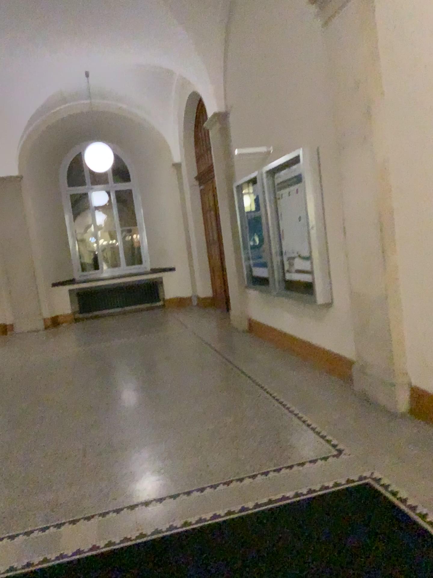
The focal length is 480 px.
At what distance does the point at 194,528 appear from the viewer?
248cm

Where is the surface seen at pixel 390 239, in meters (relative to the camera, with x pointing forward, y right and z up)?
(3.50, 1.27, 0.32)

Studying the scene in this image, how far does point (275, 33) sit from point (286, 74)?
0.53 meters

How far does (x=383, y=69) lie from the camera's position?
3.34m

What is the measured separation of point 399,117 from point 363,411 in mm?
2193

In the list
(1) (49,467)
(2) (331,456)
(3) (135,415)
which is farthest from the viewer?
(3) (135,415)

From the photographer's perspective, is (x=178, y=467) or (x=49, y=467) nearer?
(x=178, y=467)

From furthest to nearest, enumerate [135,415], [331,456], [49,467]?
[135,415] → [49,467] → [331,456]

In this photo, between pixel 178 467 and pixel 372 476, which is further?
pixel 178 467

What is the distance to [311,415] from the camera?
382cm

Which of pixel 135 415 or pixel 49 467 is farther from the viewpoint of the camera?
pixel 135 415

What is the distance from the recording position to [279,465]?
3.06 metres

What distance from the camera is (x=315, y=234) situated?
15.4ft

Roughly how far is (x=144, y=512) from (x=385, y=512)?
1291 mm

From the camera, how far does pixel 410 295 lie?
3424 millimetres

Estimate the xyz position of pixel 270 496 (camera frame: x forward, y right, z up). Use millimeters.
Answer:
(2701, 310, -1203)

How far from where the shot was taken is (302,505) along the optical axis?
2574mm

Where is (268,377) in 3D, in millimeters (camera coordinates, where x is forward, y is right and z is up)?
(4984, 549, -979)

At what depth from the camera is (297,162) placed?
4.71 metres

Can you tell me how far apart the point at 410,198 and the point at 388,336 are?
3.42 feet

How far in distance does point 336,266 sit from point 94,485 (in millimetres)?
2758

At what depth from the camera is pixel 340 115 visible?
3742mm

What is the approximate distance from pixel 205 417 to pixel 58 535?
168cm
